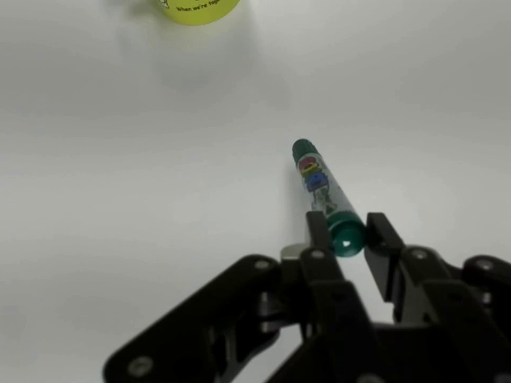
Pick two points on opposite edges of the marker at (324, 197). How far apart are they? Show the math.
Physical span: about 1.6 cm
Edge pixels: (311, 205), (341, 189)
Span in pixels = sqrt((341 - 311)^2 + (205 - 189)^2) = 34 px
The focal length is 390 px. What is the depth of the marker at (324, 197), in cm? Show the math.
Distance from the camera = focal length * physical span / span in pixels = 390 * 1.6 / 34 = 18.4 cm
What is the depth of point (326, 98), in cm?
31.3
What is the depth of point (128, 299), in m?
0.286
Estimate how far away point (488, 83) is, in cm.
29.7
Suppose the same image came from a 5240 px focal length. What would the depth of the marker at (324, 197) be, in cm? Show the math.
Distance from the camera = focal length * physical span / span in pixels = 5240 * 1.6 / 34 = 246.6 cm
